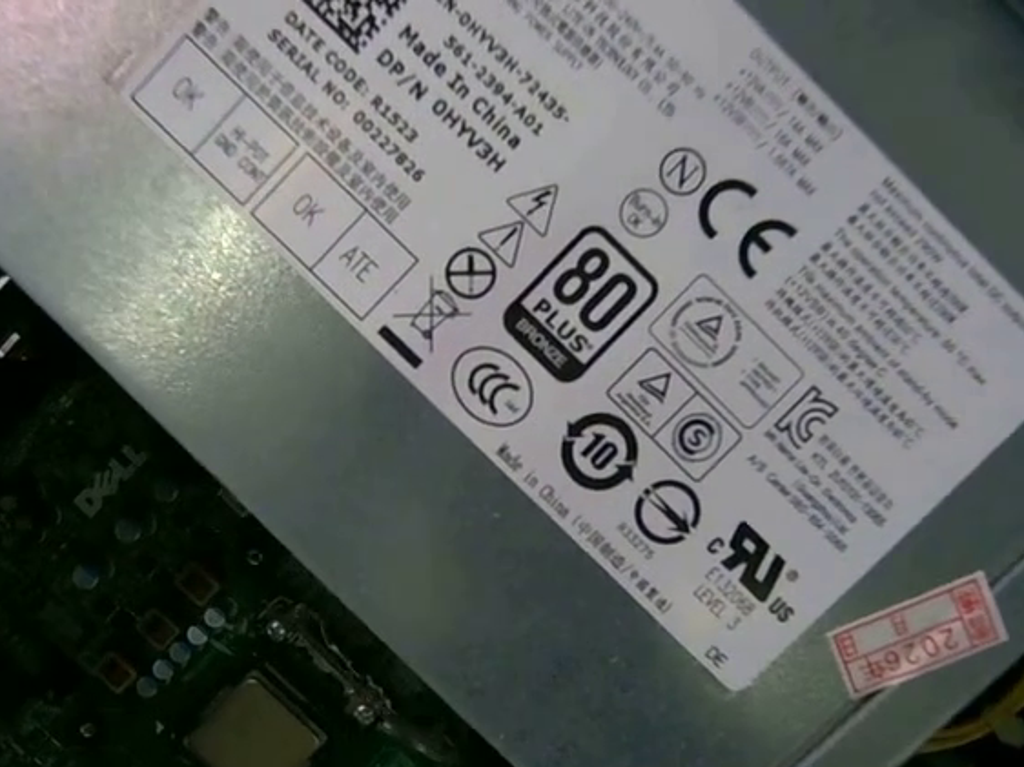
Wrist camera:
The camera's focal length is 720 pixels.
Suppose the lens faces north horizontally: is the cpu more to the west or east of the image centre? west
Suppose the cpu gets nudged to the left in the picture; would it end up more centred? no
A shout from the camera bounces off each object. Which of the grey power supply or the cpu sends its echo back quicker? the grey power supply
